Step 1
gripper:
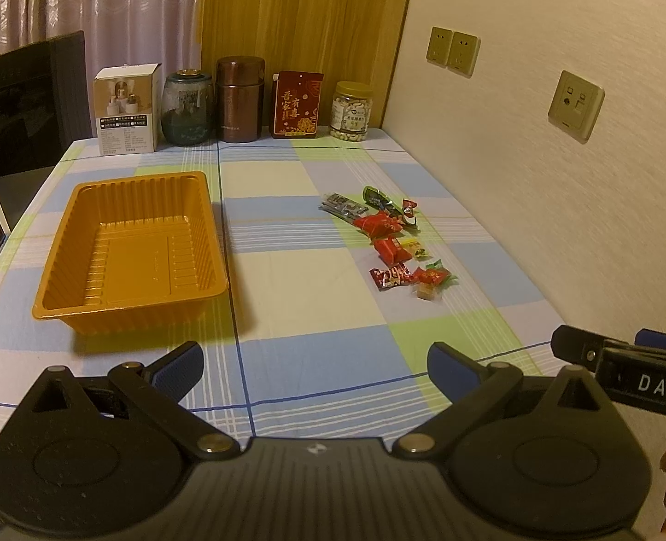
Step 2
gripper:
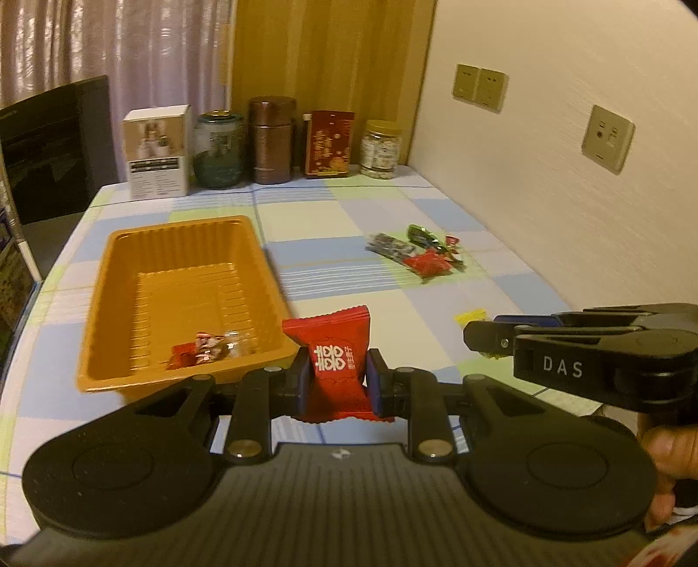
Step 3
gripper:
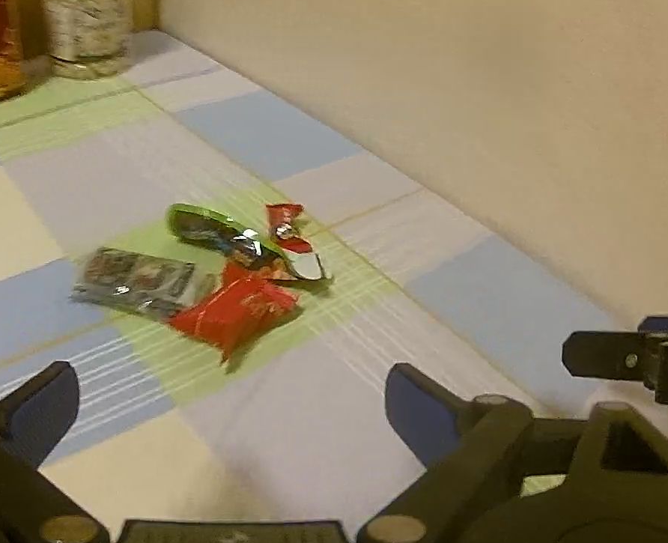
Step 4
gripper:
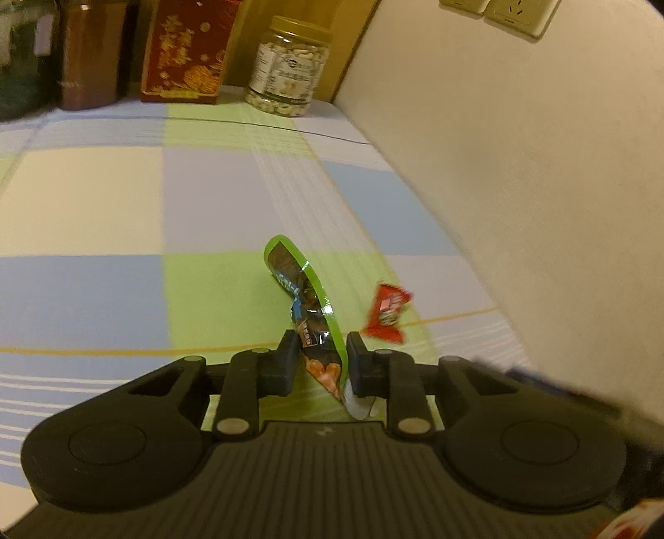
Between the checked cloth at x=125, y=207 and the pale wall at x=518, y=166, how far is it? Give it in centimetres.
35.3

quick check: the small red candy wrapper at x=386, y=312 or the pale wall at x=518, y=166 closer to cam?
small red candy wrapper

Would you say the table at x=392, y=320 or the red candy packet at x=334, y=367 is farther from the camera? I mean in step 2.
table

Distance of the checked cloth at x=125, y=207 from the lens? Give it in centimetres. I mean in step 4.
19.8

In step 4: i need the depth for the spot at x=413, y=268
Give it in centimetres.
26.9

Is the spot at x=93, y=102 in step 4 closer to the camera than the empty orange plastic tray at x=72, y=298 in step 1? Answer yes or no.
Yes.

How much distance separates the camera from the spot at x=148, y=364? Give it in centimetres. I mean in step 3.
30.5

